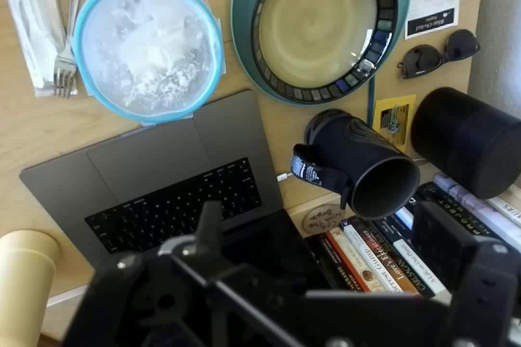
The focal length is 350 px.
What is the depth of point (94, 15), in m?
0.38
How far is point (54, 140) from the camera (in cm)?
48.3
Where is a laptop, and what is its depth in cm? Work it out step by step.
Location: (123, 191)
Edge pixels: (51, 215), (268, 151)
Size in pixels = sqrt((268 - 51)^2 + (215 - 151)^2) = 226 px
Real size ≈ 35.2 cm
Depth = focal length * real size / size in pixels = 350 * 35.2 / 226 = 54.5 cm
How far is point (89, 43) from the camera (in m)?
0.39
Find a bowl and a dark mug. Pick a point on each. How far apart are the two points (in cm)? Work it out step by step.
Bowl: at (148, 42), depth ≈ 40.3 cm
Dark mug: at (348, 162), depth ≈ 47.1 cm
Gap in the image plane ≈ 28.1 cm
Depth gap = 47.1 - 40.3 = 6.8 cm
Total distance = sqrt(gap in the image plane^2 + depth gap^2) = sqrt(28.1^2 + 6.8^2) = 28.9 cm
